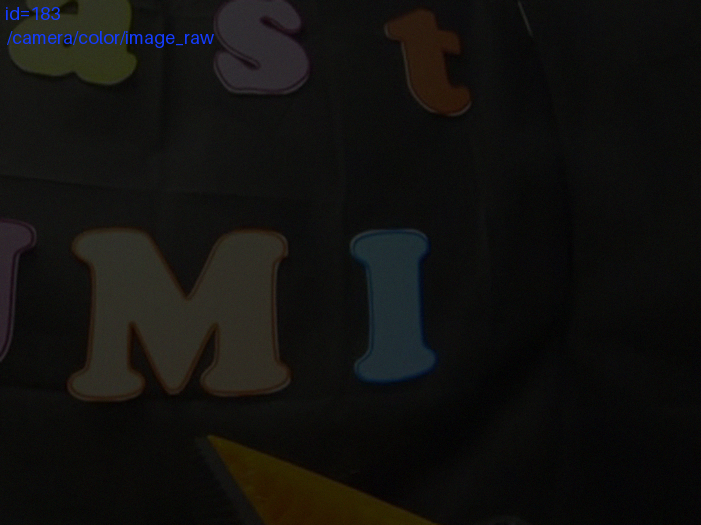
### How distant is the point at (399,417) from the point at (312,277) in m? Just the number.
0.305

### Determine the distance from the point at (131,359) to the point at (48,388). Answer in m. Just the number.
0.134

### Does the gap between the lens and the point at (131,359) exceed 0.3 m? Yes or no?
Yes

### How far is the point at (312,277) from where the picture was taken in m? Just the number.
0.927

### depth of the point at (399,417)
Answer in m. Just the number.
0.938

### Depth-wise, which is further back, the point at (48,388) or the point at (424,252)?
point at (424,252)

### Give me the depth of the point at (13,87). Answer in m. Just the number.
0.775

